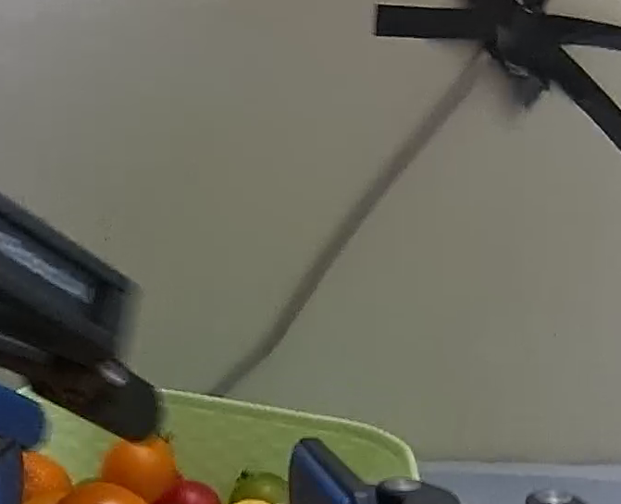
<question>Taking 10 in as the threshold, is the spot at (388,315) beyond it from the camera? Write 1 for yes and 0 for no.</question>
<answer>1</answer>
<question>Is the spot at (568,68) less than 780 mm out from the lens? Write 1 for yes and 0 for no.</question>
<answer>1</answer>
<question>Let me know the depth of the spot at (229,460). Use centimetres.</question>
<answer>Maybe 30.6 cm.</answer>
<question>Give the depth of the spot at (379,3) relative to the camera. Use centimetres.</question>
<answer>38.6 cm.</answer>
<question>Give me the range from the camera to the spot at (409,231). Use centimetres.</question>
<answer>Approximately 40.2 cm.</answer>
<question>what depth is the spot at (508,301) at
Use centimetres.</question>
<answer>Depth: 40.6 cm.</answer>
